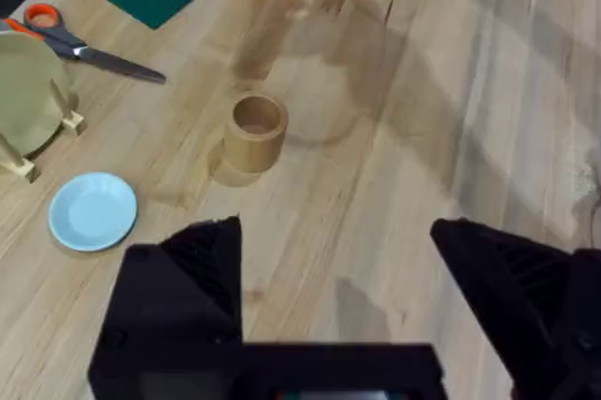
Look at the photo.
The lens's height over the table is 36.7 cm.
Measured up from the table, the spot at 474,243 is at 26.2 cm.
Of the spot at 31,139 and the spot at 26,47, the spot at 26,47 is higher.
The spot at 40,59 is 7.7 cm above the table.
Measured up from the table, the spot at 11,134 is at 4.0 cm.
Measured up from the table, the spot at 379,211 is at 0.0 cm.
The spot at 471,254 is 26.2 cm above the table.
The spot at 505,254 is 26.7 cm above the table.
